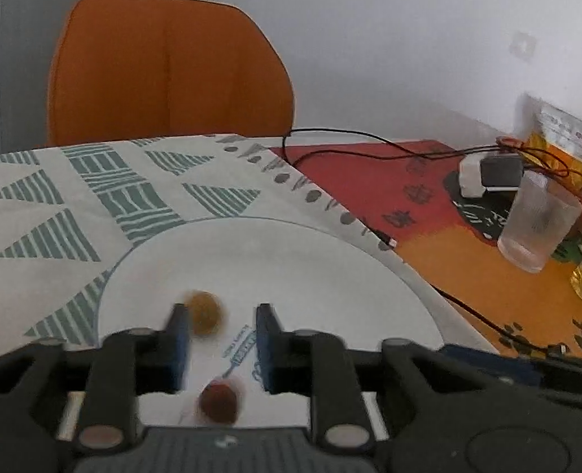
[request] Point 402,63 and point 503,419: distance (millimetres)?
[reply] 957 mm
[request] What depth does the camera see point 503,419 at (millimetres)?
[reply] 64 mm
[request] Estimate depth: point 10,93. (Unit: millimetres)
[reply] 1246 mm
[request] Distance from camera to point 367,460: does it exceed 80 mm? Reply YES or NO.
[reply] NO
